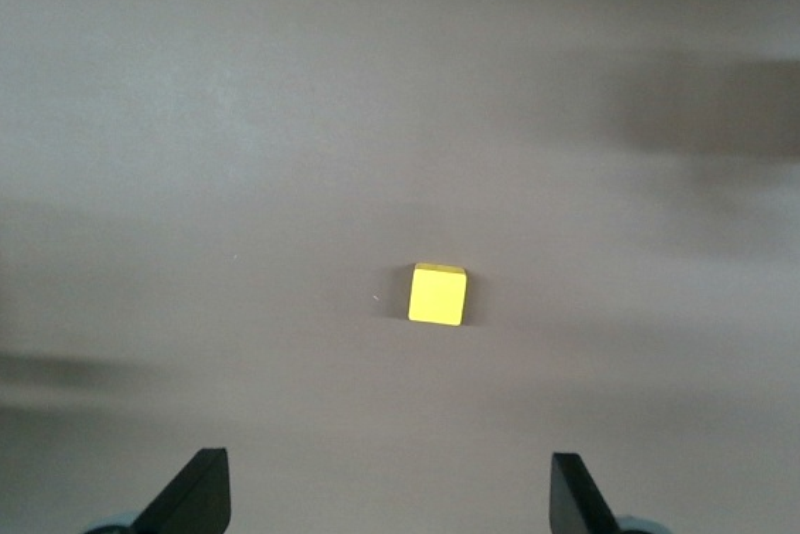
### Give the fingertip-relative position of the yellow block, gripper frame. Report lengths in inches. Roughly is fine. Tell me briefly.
The move is 1 inch right, 0 inches up and 14 inches forward.

